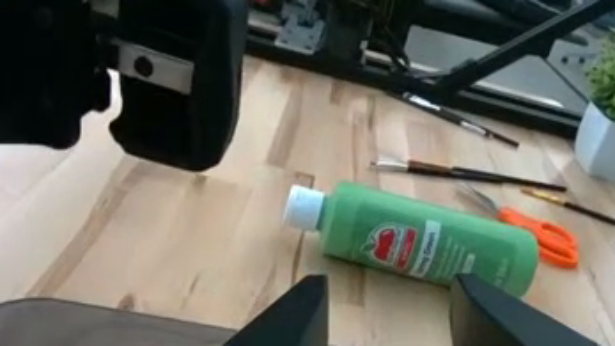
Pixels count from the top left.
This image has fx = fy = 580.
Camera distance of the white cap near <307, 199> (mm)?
367mm.
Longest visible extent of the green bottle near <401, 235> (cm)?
16.0cm.
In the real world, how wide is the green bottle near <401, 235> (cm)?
4.8cm.
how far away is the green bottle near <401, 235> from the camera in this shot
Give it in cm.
35.5cm.
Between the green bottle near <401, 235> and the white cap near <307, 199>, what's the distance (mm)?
64mm.
